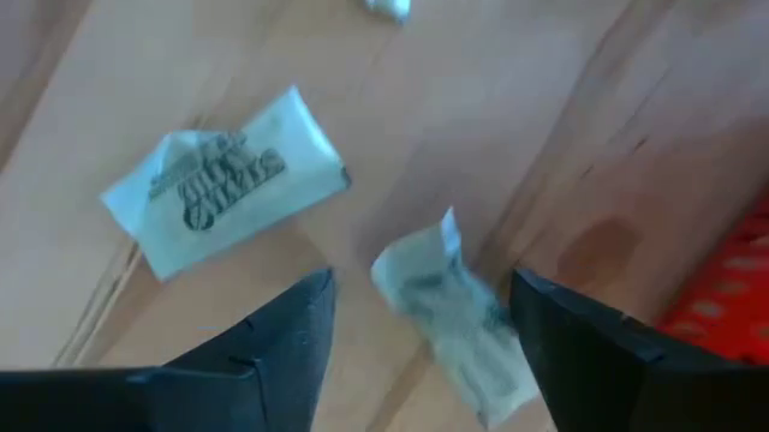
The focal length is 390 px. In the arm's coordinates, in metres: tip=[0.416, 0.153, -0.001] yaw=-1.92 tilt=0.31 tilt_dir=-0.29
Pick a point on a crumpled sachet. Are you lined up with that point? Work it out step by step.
Crumpled sachet: at (452, 313)
Where the gripper would land: (427, 283)
Offset right in the picture ≈ 0.007 m
Offset up in the picture ≈ -0.008 m
Picture right, in the arm's axes = (cos(yaw), sin(yaw)) = (cos(-1.92), sin(-1.92)) = (-0.342, -0.940)
Picture up, in the arm's axes = (-sin(yaw), cos(yaw)) = (0.940, -0.342)
Move = offset right * picture right + offset up * picture up = 0.007 * (-0.342, -0.940) + (-0.008) * (0.940, -0.342) = (-0.010, -0.004) m
New position = tip + move = (0.416, 0.153) + (-0.010, -0.004) = (0.406, 0.149) m
Length of the move = sqrt((-0.010)^2 + (-0.004)^2) = 0.011 m
Lined up (within 0.02 m)? 0.011 < 0.02, so yes
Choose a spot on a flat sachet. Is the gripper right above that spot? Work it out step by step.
Flat sachet: at (221, 180)
Where the gripper would land: (427, 283)
Offset right in the picture ≈ -0.053 m
Offset up in the picture ≈ 0.028 m
Picture right, in the arm's axes = (cos(yaw), sin(yaw)) = (cos(-1.92), sin(-1.92)) = (-0.342, -0.940)
Picture up, in the arm's axes = (-sin(yaw), cos(yaw)) = (0.940, -0.342)
Move = offset right * picture right + offset up * picture up = -0.053 * (-0.342, -0.940) + 0.028 * (0.940, -0.342) = (0.044, 0.040) m
New position = tip + move = (0.416, 0.153) + (0.044, 0.040) = (0.460, 0.193) m
Length of the move = sqrt(0.044^2 + 0.040^2) = 0.059 m
Lined up (within 0.02 m)? 0.059 >= 0.02, so no
